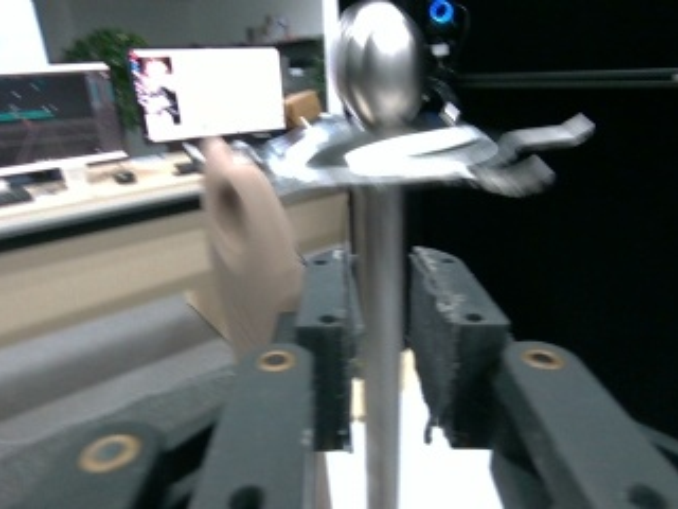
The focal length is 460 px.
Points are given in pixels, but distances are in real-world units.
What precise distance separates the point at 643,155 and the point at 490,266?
507 millimetres

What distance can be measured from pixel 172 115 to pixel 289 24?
3.63m

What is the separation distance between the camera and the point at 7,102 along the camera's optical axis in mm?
1543

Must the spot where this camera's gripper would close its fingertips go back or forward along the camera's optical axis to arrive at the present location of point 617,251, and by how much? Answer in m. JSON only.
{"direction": "forward", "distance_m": 0.991}

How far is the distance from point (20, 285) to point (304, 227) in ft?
3.27

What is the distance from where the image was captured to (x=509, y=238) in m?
1.32

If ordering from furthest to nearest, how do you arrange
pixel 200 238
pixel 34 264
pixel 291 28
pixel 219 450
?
pixel 291 28 → pixel 200 238 → pixel 34 264 → pixel 219 450

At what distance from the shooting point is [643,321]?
1.10 meters

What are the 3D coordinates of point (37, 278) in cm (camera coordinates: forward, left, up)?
(142.3, 93.3, -7.5)

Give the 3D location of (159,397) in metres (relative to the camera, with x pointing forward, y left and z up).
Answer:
(1.674, 0.651, -0.520)

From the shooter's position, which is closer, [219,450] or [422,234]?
[219,450]

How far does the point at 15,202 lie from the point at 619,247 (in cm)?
166.5

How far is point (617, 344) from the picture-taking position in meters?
1.16

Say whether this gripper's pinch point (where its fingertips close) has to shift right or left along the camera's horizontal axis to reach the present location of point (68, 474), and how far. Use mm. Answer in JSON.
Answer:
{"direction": "left", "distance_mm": 42}

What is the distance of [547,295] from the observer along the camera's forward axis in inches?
50.22

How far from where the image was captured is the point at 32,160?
1.64m

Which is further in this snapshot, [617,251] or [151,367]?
[151,367]

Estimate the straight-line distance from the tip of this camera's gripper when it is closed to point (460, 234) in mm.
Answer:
1396

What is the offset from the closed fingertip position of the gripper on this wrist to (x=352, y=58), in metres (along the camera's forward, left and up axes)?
(0.035, 0.006, 0.071)

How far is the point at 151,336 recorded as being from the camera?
6.806 ft

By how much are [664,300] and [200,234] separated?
1426 mm

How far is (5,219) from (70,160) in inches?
26.88

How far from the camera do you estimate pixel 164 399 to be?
1.66m

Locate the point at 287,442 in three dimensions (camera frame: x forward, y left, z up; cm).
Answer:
(5.5, 0.6, -2.2)

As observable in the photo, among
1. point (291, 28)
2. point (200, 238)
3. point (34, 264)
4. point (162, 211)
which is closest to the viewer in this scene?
point (162, 211)

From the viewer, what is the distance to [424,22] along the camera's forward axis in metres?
1.27

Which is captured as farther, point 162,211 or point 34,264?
point 34,264
